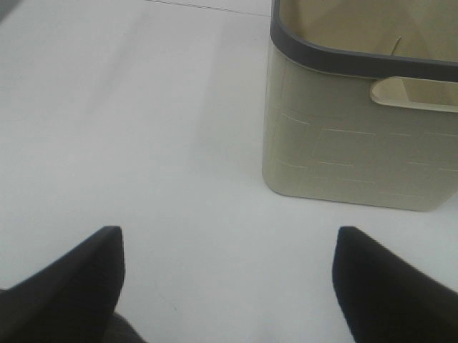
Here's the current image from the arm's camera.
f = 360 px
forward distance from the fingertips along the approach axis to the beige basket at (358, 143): 209 mm
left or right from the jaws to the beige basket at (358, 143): right
